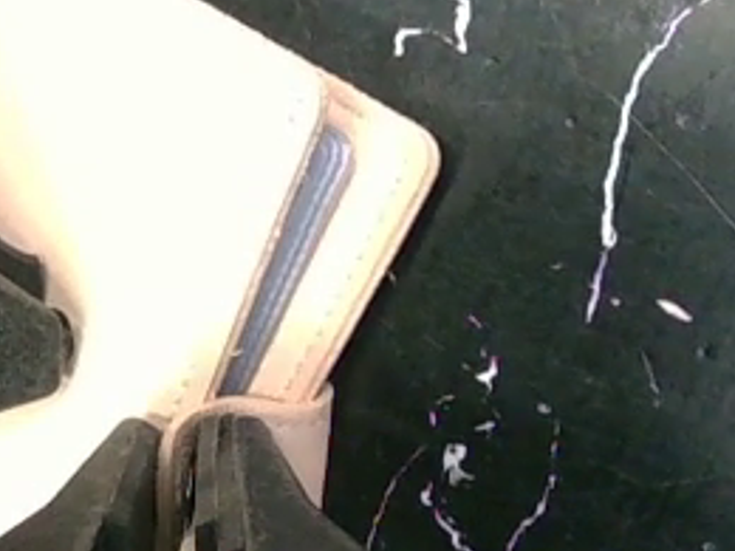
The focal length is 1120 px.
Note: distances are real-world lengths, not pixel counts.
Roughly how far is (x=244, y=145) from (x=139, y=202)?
0.058 ft

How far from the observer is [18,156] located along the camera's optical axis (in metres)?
0.154

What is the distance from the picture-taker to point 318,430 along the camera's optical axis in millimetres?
159

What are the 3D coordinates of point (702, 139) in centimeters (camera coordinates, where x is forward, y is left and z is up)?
(14.1, -4.0, 1.6)

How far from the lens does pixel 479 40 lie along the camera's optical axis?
14.8cm

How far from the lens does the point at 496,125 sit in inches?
5.87

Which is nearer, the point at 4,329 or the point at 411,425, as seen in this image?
the point at 4,329

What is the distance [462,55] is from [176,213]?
43 millimetres

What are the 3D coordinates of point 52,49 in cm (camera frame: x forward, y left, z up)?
(15.0, 4.4, 3.1)

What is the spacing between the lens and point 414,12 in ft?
0.494

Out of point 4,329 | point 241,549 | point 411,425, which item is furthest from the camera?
point 411,425

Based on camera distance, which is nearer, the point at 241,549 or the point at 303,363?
the point at 241,549

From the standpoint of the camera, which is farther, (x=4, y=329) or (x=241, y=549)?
(x=4, y=329)

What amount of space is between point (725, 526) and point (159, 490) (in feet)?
0.238

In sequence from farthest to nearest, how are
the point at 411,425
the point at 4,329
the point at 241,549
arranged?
the point at 411,425
the point at 4,329
the point at 241,549

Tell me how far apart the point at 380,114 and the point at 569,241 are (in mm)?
30

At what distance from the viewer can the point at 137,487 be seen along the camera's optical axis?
118 millimetres

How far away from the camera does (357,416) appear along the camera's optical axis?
162 millimetres

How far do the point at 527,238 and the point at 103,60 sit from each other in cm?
6.1

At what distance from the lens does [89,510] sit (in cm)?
10.1

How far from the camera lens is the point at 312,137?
0.445ft

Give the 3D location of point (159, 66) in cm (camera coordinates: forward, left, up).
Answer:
(14.3, 2.7, 2.7)
